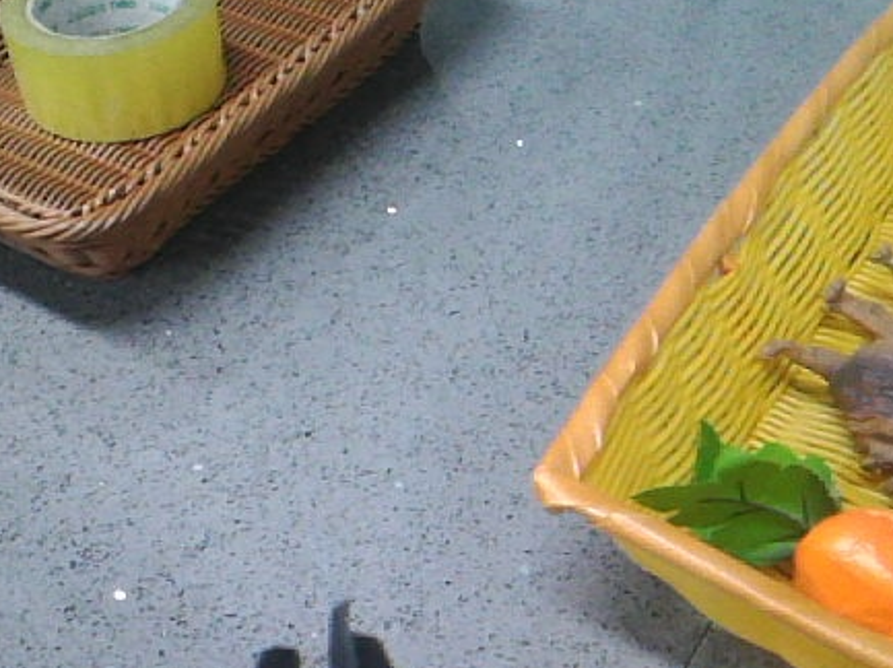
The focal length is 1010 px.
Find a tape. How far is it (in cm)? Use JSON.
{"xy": [116, 54], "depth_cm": 48.9}
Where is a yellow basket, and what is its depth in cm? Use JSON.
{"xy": [828, 194], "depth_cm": 42.8}
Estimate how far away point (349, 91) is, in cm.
54.9
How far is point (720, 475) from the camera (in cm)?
31.4
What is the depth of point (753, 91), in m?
0.546
